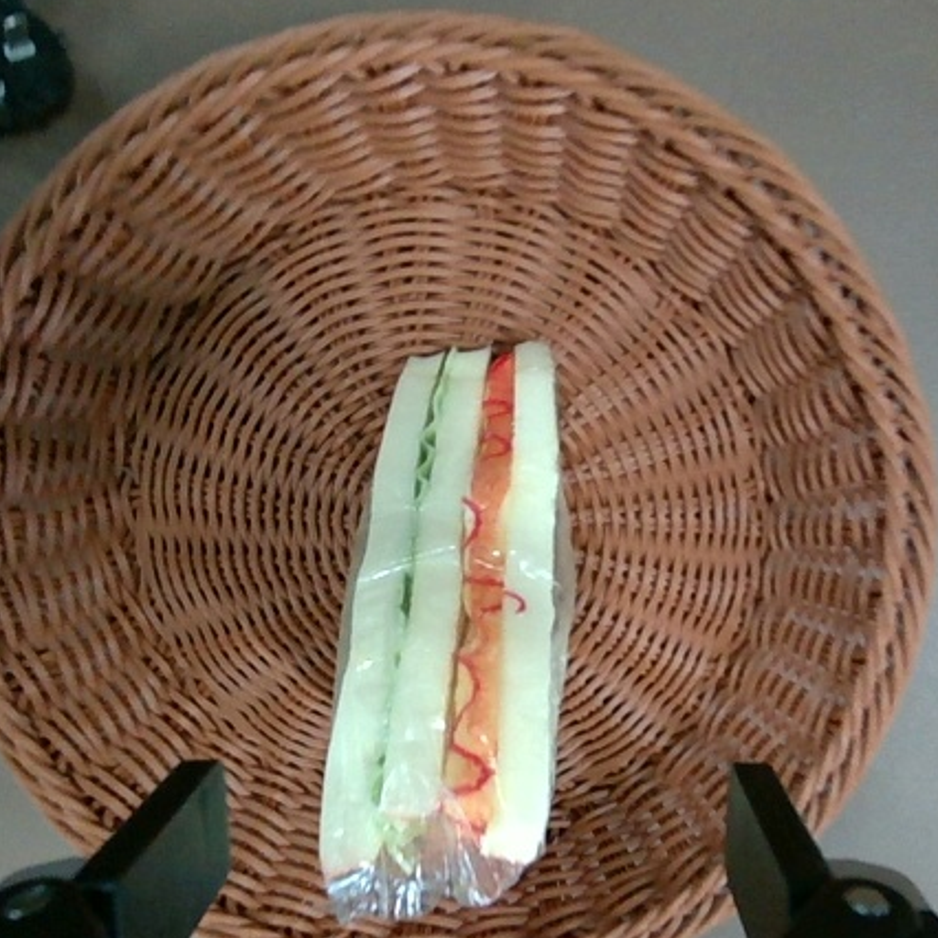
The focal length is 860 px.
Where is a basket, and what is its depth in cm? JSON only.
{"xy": [100, 406], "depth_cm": 27.2}
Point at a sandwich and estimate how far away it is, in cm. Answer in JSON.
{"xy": [452, 666], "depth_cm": 19.8}
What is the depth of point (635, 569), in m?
0.284
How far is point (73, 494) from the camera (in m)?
0.274
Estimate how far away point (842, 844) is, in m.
0.325
